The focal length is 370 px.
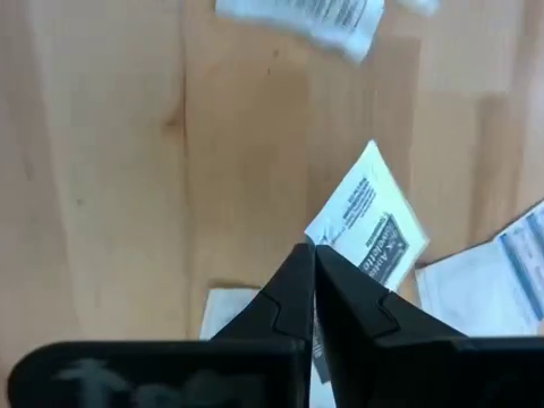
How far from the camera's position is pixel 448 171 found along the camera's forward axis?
152 mm

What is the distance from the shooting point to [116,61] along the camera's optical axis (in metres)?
0.121

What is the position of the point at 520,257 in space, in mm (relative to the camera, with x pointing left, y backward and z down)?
(-118, -170, 26)

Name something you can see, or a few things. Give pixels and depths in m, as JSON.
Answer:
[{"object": "dark-printed white packet", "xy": [371, 222], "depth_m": 0.151}]

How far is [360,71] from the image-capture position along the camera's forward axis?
0.135 meters

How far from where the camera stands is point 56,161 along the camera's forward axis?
0.126 metres

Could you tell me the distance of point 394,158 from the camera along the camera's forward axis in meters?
0.146

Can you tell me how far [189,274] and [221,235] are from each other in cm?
2.0

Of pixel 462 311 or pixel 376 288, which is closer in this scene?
pixel 376 288

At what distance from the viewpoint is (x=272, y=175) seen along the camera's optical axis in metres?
0.140

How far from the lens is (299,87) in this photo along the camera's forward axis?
133mm

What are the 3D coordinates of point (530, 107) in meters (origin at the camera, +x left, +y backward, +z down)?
(-0.110, -0.151, -0.041)

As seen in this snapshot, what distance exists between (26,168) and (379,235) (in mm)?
132

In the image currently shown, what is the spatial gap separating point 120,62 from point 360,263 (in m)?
0.117

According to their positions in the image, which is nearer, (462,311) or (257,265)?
(257,265)

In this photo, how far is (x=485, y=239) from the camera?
0.164 metres

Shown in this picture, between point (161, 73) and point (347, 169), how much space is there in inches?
2.97
